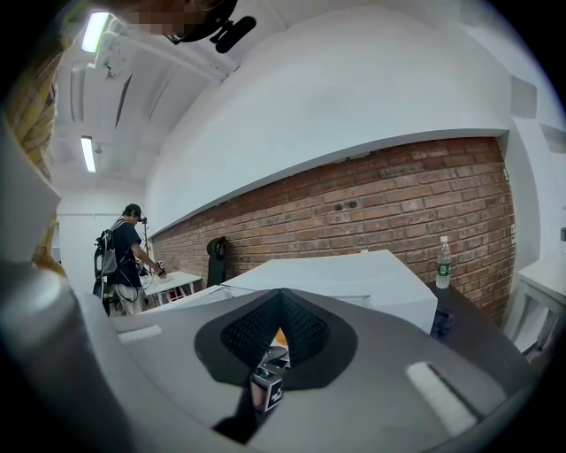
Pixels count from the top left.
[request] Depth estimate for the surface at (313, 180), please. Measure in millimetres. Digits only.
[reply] 705
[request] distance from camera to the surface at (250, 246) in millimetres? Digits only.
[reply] 945
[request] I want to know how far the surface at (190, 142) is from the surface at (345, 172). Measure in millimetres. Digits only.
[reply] 1635
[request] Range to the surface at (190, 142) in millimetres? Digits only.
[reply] 1200
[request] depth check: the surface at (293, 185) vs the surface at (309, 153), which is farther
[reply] surface at (293, 185)
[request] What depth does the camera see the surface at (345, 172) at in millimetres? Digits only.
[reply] 623
